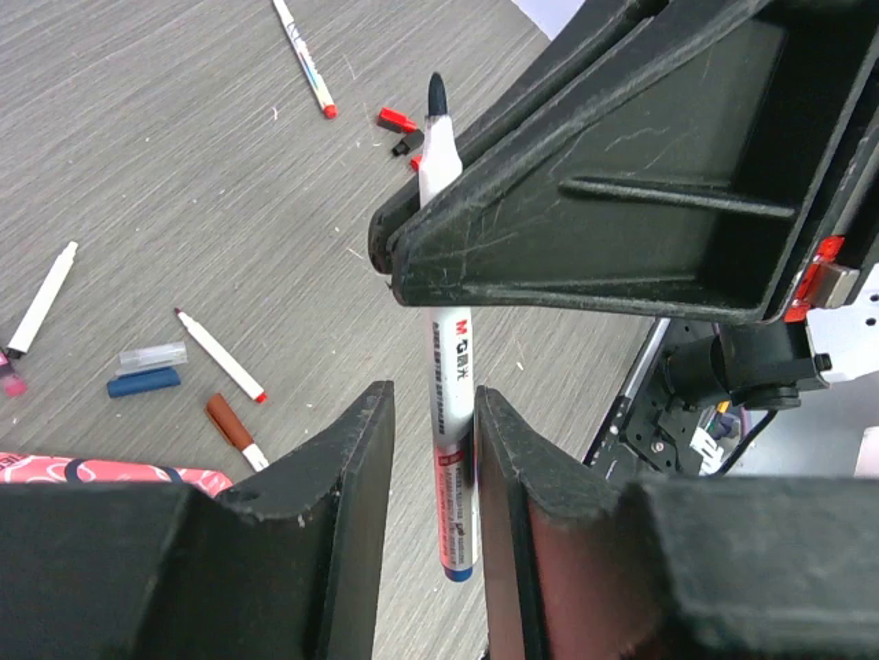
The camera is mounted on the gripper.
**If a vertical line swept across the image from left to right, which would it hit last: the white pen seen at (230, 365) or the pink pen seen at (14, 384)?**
the white pen

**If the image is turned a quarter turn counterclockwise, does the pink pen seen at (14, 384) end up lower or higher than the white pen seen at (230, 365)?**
lower

